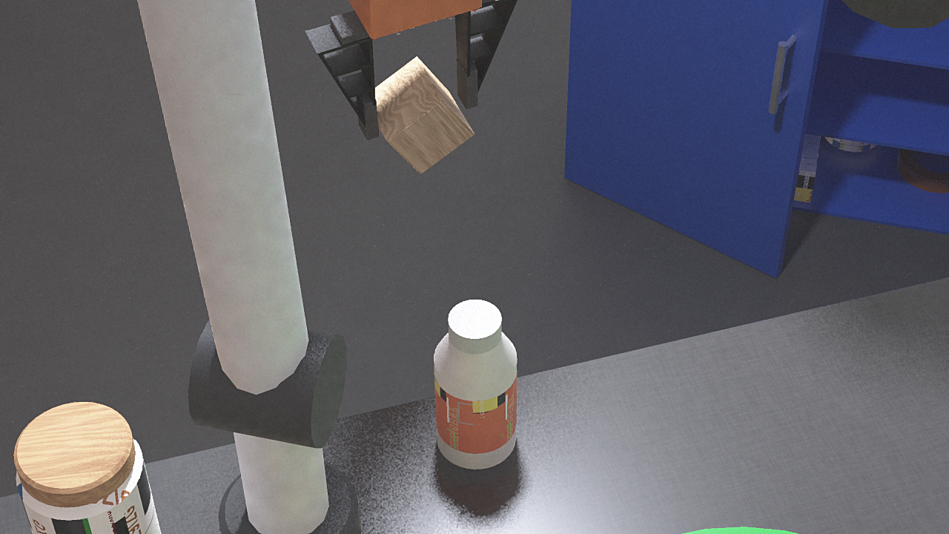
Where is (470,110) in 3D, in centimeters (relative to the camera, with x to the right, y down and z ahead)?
(-0.6, -23.7, 252.5)

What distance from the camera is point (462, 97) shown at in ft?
3.585

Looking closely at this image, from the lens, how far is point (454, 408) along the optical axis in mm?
962

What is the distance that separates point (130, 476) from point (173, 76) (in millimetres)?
257

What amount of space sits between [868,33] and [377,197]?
715mm

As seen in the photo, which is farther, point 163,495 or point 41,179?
point 41,179

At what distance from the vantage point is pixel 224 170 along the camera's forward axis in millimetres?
712

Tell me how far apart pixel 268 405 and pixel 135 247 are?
1541 millimetres

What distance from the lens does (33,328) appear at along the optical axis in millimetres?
2217

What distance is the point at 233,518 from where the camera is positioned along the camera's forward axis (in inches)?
36.67

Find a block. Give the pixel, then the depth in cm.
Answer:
[420, 116], 105.9 cm

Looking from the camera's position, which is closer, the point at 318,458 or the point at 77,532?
the point at 77,532

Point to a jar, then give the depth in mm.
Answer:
(83, 473), 827 mm

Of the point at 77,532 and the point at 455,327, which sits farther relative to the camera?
the point at 455,327

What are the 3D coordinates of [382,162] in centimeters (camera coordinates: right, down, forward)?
(-13.4, -15.2, 244.3)

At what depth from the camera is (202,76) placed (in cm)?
67.1

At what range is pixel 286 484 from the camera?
88.6 centimetres

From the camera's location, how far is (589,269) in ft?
7.498

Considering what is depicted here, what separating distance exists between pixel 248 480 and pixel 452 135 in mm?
296
